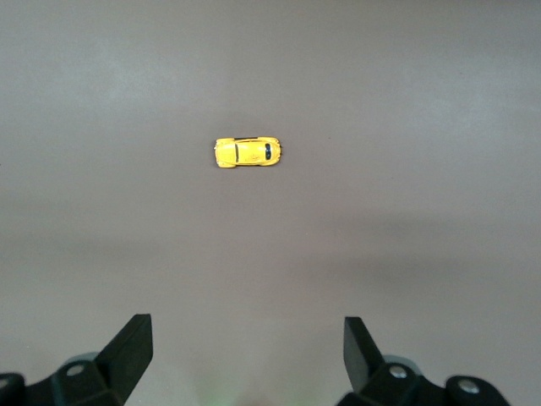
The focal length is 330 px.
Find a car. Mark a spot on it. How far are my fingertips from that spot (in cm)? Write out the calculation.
Where the fingertips would meet: pixel (251, 323), depth: about 16.4 cm
Car: pixel (246, 152), depth: about 51.9 cm
Forward = object depth - fingertip depth = 51.9 - 16.4 = 35.5 cm
Right of the fingertips: about -3.1 cm
Down from the fingertips: about -14.2 cm
Total distance = sqrt(forward^2 + right^2 + down^2) = sqrt(35.5^2 + (-3.1)^2 + (-14.2)^2) = 38.4 cm
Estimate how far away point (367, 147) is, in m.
0.556
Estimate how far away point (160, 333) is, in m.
0.620
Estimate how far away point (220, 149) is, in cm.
52.8
